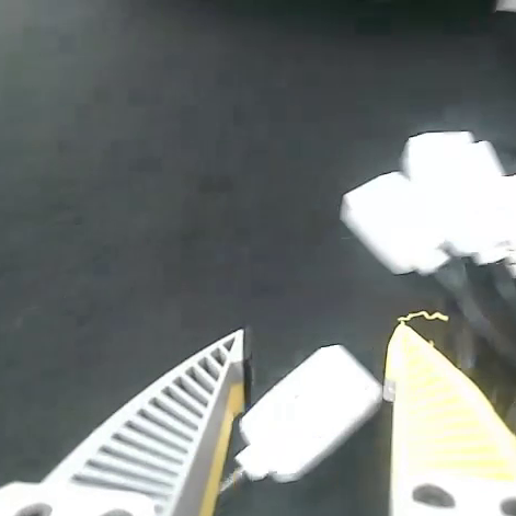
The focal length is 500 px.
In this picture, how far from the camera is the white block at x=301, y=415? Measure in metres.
0.193 metres
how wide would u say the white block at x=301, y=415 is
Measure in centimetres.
3.2 centimetres
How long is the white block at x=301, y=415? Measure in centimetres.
6.1 centimetres
